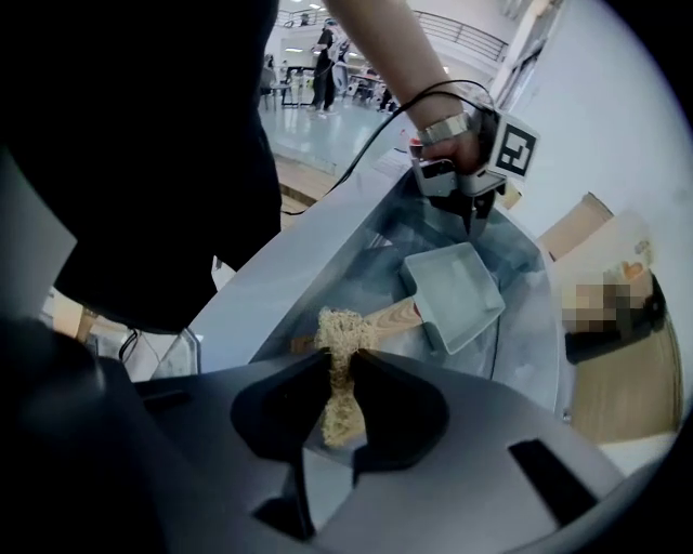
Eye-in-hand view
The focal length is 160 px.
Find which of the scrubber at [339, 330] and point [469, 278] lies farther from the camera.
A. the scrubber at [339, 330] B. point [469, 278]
B
